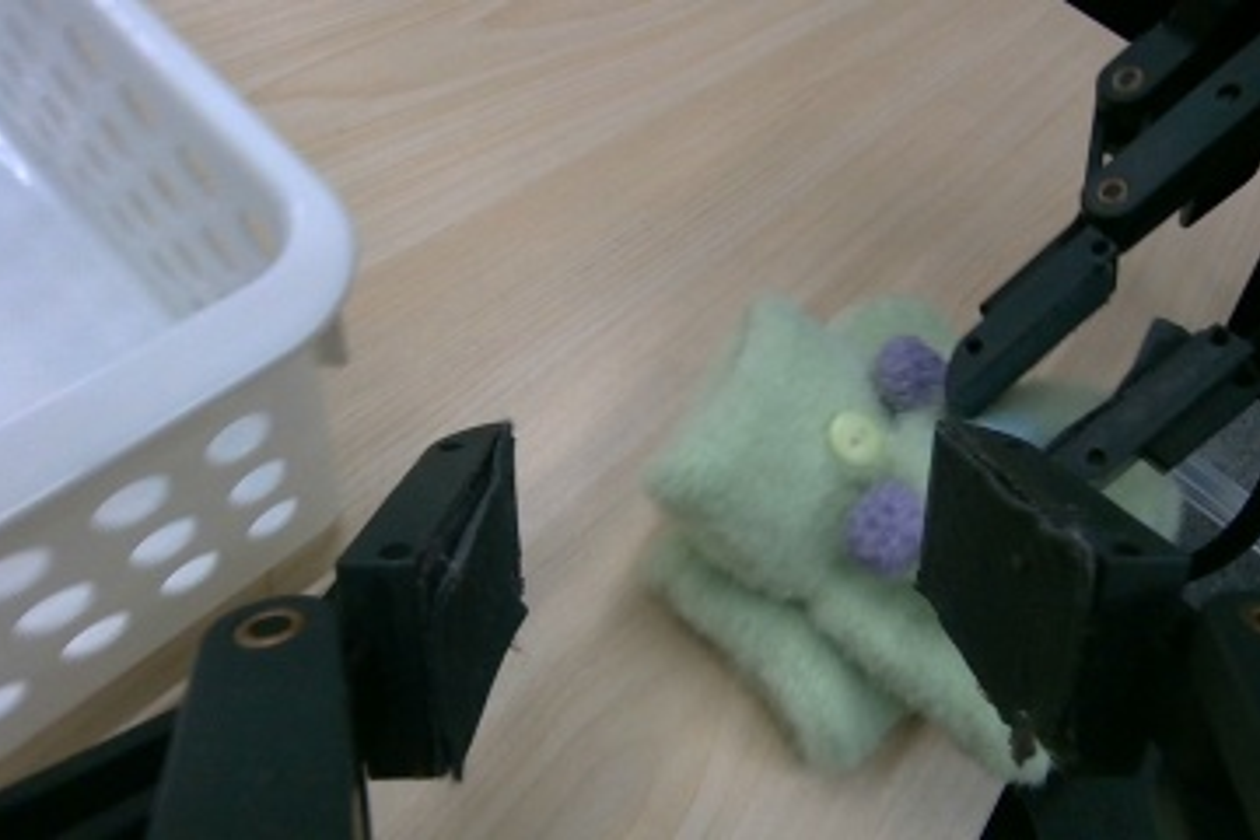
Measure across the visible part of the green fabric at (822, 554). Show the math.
Real span: about 9.3 cm
Opposite edges: (766, 303), (867, 754)
Span in the image = sqrt((867 - 766)^2 + (754 - 303)^2) = 462 px
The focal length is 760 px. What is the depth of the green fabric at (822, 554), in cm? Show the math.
Depth = focal length * real span / span in the image = 760 * 9.3 / 462 = 15.3 cm
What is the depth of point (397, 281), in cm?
19.1
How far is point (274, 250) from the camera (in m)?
0.102
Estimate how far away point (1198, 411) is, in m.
0.127
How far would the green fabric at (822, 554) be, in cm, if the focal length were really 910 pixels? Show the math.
Depth = focal length * real span / span in the image = 910 * 9.3 / 462 = 18.3 cm
